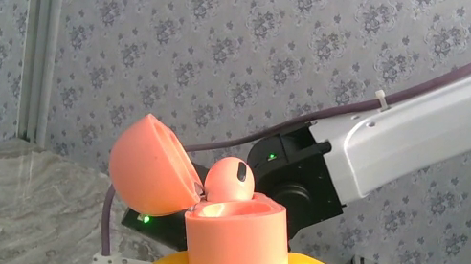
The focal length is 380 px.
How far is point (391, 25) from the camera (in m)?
0.611
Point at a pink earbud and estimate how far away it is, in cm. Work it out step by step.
Location: (230, 180)
Edge pixels: (205, 181), (253, 177)
Span in pixels = √((253 - 205)² + (181 - 177)²) = 48 px
True span ≈ 1.4 cm
Distance = focal length × true span / span in pixels = 380 × 1.4 / 48 = 11.1 cm
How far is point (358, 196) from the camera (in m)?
0.288
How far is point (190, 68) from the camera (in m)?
0.709
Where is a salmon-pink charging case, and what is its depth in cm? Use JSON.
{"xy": [235, 238], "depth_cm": 7.0}
